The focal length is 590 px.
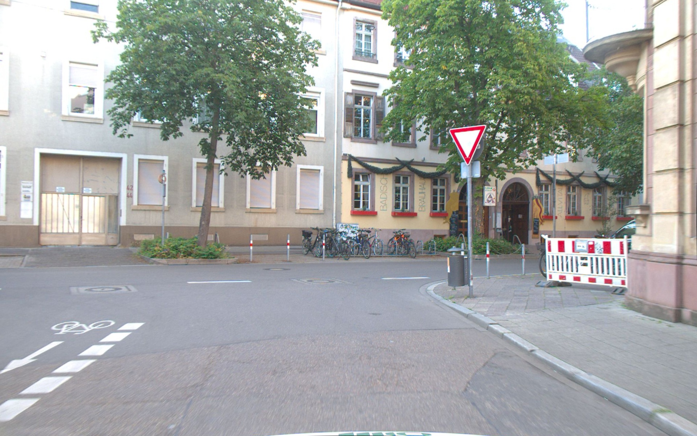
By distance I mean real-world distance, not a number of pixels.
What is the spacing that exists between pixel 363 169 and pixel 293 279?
15904mm

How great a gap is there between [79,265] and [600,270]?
620 inches

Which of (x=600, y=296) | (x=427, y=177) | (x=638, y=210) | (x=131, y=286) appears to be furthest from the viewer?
(x=427, y=177)

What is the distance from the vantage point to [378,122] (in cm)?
3083

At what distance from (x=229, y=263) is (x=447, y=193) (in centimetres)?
1615

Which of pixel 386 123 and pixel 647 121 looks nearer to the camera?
pixel 647 121

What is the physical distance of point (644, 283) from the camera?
30.9 ft

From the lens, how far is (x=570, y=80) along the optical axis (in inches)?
998

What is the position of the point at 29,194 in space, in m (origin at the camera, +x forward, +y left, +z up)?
(23.50, 13.03, 0.75)

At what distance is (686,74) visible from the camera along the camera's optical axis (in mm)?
8425

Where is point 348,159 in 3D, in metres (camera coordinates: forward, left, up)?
(30.09, 0.28, 2.67)

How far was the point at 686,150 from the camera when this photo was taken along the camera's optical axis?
8412 mm

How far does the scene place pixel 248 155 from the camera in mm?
23301

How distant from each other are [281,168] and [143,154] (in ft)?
20.8

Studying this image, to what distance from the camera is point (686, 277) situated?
328 inches

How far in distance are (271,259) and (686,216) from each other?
53.6 ft

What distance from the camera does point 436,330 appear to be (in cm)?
848

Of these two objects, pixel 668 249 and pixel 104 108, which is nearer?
pixel 668 249

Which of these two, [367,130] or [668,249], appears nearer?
[668,249]

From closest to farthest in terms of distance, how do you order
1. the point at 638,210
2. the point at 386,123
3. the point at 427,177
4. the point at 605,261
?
the point at 638,210 < the point at 605,261 < the point at 386,123 < the point at 427,177

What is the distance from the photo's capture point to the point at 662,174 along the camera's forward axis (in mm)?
8874

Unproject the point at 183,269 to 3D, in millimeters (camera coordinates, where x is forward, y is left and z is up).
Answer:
(17714, 5145, -1570)

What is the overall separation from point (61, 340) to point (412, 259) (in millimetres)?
18095
